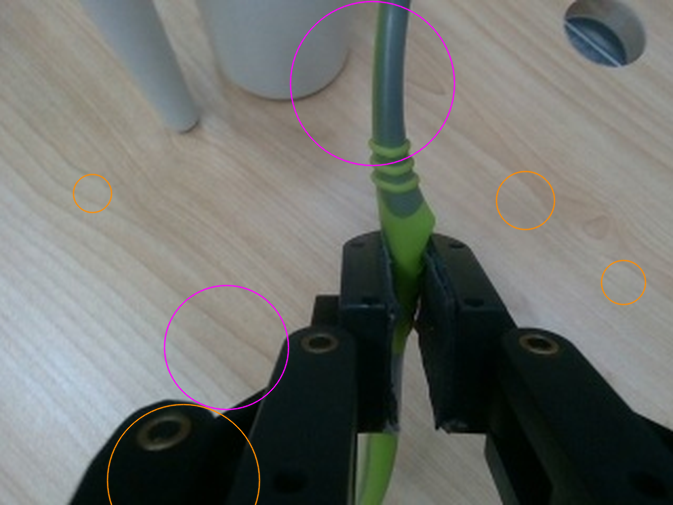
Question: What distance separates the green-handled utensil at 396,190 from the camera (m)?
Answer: 0.091

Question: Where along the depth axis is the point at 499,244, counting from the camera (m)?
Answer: 0.220

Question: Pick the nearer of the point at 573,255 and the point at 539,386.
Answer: point at 539,386

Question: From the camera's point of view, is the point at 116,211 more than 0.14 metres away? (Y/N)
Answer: Y

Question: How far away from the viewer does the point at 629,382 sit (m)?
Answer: 0.206

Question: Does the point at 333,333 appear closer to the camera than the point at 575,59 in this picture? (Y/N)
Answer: Y

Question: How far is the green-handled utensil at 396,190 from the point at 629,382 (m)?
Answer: 0.184

